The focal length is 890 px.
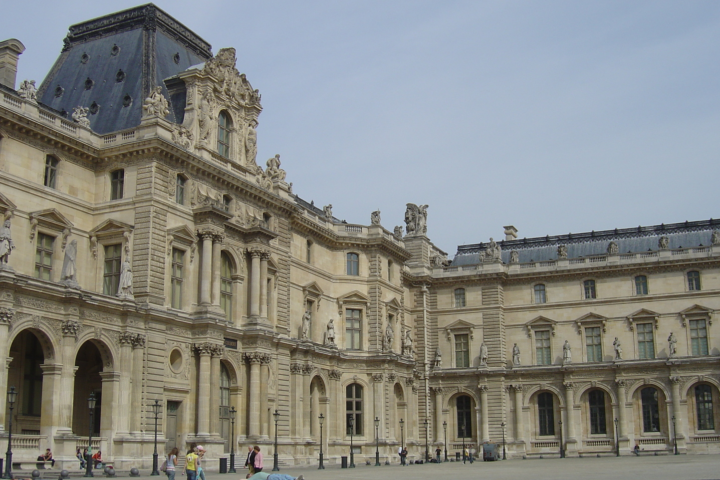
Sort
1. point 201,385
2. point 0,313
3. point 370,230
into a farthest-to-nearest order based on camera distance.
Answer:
point 370,230, point 201,385, point 0,313

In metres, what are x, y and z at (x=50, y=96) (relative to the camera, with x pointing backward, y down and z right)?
(-51.69, -8.39, -18.03)

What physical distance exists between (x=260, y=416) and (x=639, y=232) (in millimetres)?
40969

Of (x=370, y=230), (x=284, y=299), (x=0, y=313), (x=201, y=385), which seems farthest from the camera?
(x=370, y=230)

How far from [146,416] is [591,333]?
42360mm

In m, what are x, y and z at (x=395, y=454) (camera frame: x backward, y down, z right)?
(-63.07, 15.22, 2.52)

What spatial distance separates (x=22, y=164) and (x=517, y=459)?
4452 centimetres

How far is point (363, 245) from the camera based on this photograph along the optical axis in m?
63.9

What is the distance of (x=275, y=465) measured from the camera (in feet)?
149

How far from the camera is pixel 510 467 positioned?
151 ft

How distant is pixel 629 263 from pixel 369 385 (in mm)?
24162

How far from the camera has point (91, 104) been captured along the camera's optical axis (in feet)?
161

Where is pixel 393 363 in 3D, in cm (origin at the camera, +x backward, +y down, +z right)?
(-6335, 881, 238)

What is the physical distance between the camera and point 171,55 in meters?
52.2

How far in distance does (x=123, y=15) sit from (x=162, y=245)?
16818mm

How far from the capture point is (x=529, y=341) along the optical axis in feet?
241

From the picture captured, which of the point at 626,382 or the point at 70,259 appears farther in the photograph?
the point at 626,382

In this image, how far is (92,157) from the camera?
44.3 metres

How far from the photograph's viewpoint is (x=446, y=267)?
7621cm

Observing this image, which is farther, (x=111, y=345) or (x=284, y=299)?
(x=284, y=299)

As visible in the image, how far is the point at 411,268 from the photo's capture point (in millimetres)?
75140

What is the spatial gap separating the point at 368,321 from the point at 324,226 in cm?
761

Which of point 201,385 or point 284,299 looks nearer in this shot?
point 201,385
